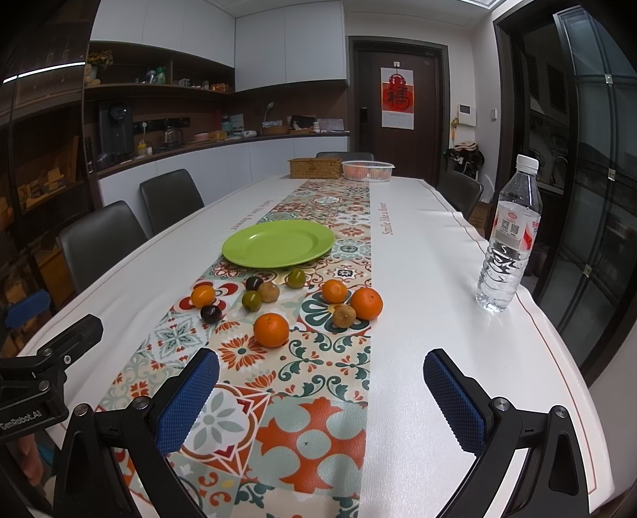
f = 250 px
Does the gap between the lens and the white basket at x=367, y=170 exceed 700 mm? yep
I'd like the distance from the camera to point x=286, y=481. 133 mm
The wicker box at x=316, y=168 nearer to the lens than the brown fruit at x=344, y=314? nope
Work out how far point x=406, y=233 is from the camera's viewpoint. 549 mm
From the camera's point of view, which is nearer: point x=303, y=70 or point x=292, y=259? point x=292, y=259
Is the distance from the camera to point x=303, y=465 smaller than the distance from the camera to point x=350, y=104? yep
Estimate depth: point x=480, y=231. 1853 mm
